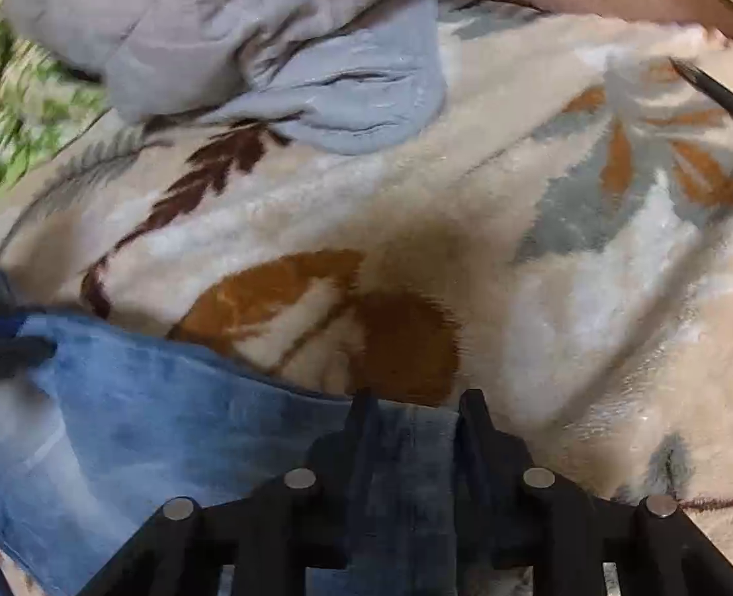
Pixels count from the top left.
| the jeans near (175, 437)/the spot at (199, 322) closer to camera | the jeans near (175, 437) |
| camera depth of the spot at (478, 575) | 97 millimetres |
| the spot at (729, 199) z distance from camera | 113 millimetres |
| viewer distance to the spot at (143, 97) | 190 millimetres |
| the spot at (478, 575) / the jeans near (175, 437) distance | 112 millimetres |
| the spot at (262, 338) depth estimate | 152 millimetres |
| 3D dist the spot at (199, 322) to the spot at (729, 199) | 230 millimetres |
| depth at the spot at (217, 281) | 168 millimetres |
